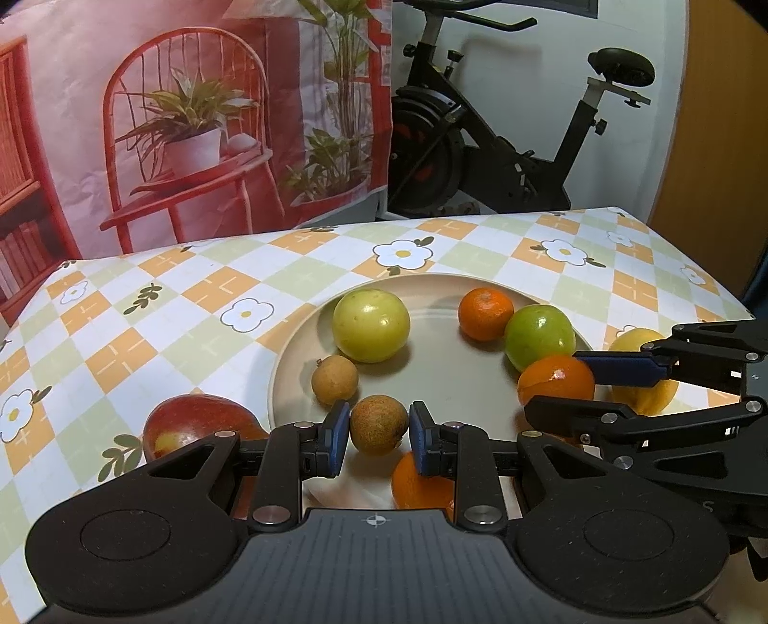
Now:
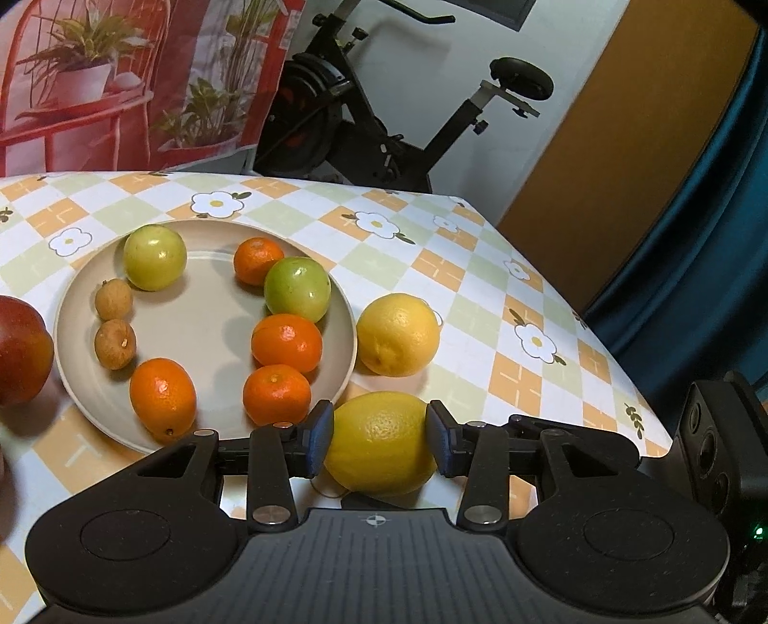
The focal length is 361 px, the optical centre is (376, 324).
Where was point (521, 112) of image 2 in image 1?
[633, 102]
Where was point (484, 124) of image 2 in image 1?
[603, 123]
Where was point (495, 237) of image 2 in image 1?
[663, 244]
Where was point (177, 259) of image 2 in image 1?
[403, 325]
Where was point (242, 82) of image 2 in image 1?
[357, 125]
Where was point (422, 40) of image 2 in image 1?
[511, 48]
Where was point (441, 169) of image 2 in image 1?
[573, 178]
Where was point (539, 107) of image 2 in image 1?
[647, 93]
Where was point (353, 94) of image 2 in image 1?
[469, 118]
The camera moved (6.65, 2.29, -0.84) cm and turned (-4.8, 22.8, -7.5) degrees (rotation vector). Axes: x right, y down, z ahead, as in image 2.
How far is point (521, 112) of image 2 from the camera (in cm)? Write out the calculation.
Same point in image 1: (633, 102)
Lens distortion: too large to triangulate
Depth ≈ 90.5 cm
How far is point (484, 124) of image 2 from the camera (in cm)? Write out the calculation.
Same point in image 1: (603, 123)
Lens distortion: too large to triangulate
Depth ≈ 97.1 cm
